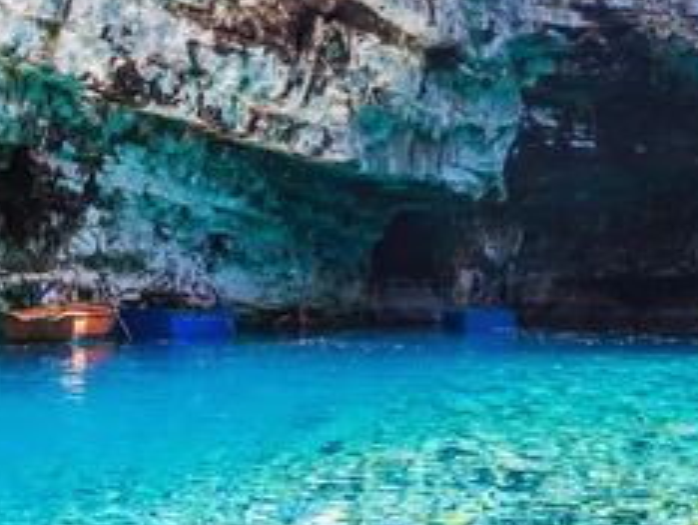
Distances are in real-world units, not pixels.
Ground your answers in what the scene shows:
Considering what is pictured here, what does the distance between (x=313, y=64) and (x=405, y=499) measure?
58.2ft

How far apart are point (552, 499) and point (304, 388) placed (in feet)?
25.7

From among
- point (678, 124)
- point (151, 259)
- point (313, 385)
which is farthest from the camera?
point (678, 124)

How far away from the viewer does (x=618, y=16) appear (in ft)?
93.1

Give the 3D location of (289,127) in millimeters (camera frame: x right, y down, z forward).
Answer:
(-1427, -3203, 24514)

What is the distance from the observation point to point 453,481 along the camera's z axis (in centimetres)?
806

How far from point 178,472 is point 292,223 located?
2114 centimetres

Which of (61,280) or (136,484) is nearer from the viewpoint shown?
(136,484)

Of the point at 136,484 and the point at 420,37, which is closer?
the point at 136,484

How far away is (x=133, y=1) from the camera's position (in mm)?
19923

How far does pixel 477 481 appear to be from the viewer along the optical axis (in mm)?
8072

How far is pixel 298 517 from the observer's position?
22.2 ft

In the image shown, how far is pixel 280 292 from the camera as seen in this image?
29968 millimetres

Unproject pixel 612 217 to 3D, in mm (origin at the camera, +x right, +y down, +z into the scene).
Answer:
(8745, -1558, 35357)

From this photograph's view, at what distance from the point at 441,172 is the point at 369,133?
3287mm

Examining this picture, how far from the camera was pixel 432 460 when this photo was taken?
899 cm

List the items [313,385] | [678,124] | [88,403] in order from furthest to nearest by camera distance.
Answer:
[678,124], [313,385], [88,403]

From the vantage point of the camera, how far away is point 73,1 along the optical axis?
18.9 m

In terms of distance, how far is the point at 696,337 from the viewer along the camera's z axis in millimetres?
29470

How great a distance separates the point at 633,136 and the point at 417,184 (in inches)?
301

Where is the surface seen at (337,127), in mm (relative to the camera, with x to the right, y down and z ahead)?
(-308, -3322, 25468)

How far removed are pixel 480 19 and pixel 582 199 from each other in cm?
970

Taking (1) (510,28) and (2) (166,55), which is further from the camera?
(1) (510,28)
